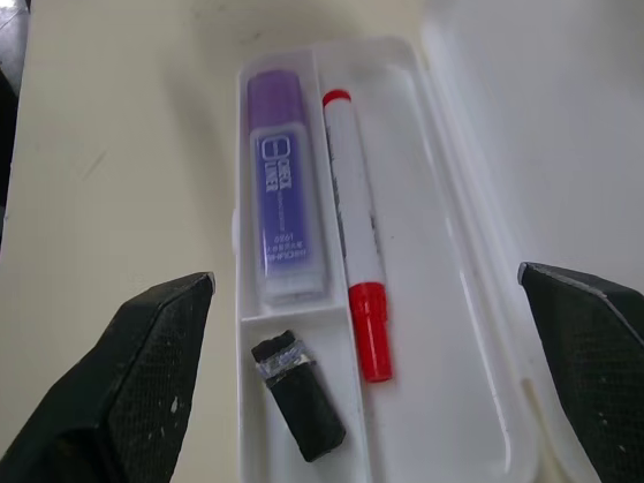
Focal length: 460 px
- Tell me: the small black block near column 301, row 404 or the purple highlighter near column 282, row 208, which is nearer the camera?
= small black block
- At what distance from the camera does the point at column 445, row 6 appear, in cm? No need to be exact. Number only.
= 20
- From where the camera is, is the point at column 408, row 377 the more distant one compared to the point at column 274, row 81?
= No.
